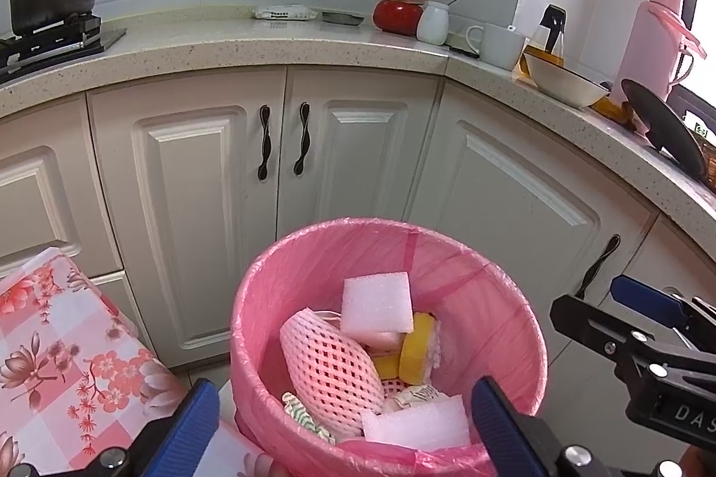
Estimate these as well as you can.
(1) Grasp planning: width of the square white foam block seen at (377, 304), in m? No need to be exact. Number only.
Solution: 0.06
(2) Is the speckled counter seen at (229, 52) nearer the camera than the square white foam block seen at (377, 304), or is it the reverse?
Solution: square white foam block
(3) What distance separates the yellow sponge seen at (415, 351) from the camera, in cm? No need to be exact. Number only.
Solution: 34
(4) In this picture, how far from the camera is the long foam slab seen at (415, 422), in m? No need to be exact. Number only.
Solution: 0.27
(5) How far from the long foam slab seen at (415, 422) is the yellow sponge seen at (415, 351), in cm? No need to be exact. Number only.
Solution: 8
